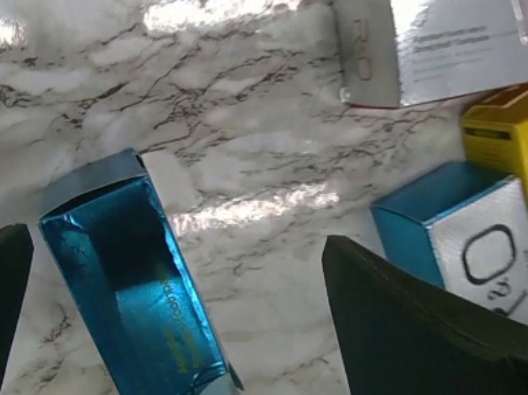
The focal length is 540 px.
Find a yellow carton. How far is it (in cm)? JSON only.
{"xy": [524, 131], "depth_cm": 22.2}
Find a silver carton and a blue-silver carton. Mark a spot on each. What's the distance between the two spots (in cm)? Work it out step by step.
Silver carton: at (454, 33), depth ≈ 19.8 cm
Blue-silver carton: at (104, 227), depth ≈ 17.5 cm
Difference in the image plane ≈ 14.4 cm
Depth difference = 19.8 − 17.5 = 2.3 cm
Straight-line distance = √(difference in the image plane² + depth difference²) = √(14.4² + 2.3²) = 14.6 cm
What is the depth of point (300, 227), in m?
0.25
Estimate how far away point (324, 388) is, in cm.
26.8
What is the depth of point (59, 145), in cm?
21.4
